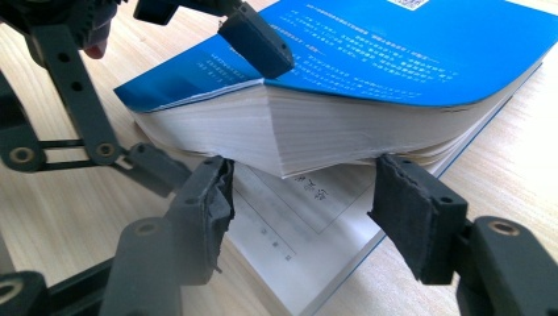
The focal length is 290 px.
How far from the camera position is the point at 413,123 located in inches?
3.83

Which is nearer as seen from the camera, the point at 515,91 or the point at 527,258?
the point at 527,258

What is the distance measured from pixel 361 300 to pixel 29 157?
15.2cm

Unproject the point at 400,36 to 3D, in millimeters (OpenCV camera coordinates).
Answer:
(81, -81, 189)

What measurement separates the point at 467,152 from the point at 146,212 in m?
0.193

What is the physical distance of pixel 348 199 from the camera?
0.511ft

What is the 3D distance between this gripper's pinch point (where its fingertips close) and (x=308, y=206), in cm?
4.9

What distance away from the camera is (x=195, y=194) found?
75mm

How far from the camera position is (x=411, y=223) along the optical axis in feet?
0.259

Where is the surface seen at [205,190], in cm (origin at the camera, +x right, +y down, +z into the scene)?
(-1.9, 0.9, 7.7)

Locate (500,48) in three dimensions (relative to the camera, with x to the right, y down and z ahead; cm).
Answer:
(13.6, -6.7, 17.3)

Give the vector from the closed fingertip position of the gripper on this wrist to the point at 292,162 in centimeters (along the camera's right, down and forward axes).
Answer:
(-0.4, -0.5, -2.1)

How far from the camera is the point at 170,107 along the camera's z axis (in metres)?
0.118

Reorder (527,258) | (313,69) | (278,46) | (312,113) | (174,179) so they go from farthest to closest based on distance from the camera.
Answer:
(313,69) > (278,46) > (174,179) > (312,113) > (527,258)

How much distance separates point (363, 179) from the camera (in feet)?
0.525

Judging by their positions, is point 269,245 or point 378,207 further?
point 269,245

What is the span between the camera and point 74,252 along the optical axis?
0.152 metres

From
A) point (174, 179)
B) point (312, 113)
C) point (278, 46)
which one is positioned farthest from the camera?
point (278, 46)

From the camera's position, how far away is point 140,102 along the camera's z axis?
0.171 m

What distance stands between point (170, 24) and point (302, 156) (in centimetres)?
24.7

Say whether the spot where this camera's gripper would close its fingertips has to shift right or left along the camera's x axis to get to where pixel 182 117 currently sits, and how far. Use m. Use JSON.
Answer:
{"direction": "left", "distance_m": 0.048}

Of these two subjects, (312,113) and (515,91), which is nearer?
(312,113)

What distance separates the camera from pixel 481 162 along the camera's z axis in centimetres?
16.7

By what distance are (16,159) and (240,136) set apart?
9.0cm

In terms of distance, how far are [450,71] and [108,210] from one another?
21.4 cm

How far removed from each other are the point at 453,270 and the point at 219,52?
17.8cm

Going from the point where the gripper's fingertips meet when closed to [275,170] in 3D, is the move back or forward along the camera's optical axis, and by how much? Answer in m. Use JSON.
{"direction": "back", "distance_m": 0.019}
